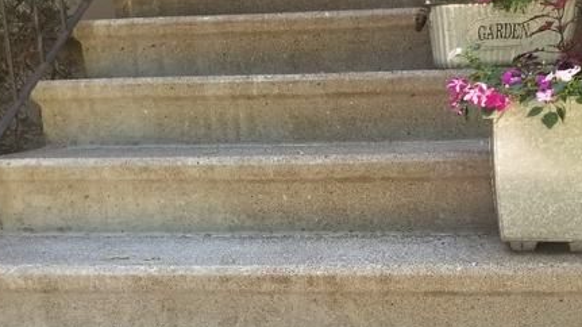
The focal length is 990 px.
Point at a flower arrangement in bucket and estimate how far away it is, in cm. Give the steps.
Location: (558, 142)
Endpoints: (558, 239), (563, 56)
Size in pixels = √((563 - 558)² + (239 - 56)²) = 183 px
Physical size ≈ 31.8 cm
Distance = focal length × physical size / size in pixels = 990 × 31.8 / 183 = 172.0 cm
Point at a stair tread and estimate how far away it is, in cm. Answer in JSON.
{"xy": [336, 256], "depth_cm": 185.6}
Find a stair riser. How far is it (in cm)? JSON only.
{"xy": [313, 319], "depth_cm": 183.3}
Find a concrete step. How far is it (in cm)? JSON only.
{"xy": [320, 291], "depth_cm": 180.5}
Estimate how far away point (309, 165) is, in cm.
197.5
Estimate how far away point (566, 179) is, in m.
1.733
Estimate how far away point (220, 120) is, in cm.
222.1
